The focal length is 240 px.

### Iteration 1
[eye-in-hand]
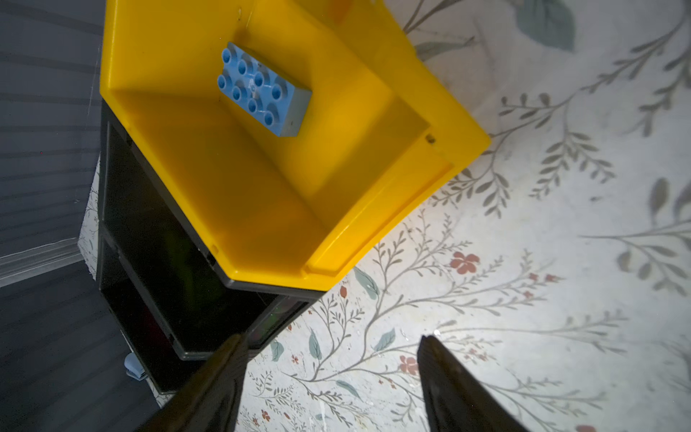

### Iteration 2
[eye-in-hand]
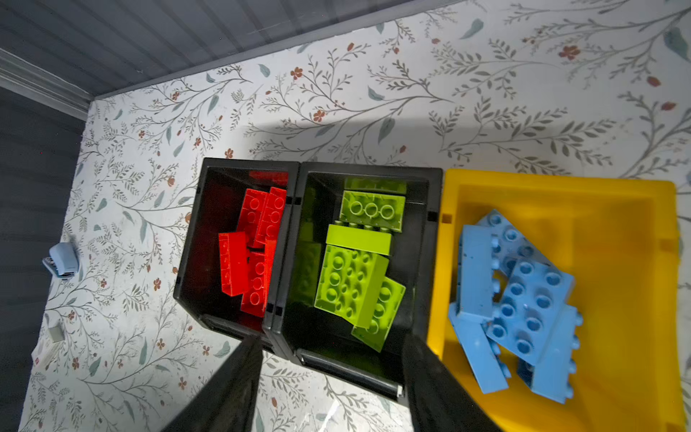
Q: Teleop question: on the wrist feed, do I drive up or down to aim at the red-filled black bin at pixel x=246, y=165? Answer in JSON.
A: {"answer": "up"}
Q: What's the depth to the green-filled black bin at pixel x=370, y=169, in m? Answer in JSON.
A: {"answer_m": 0.198}
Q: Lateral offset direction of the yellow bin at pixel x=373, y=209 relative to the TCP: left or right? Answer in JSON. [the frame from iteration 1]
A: {"answer": "right"}
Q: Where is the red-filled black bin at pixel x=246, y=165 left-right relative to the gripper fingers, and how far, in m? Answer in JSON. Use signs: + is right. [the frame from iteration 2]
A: {"right_m": -0.090}
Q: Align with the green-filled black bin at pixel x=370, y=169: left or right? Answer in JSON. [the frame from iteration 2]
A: {"answer": "right"}
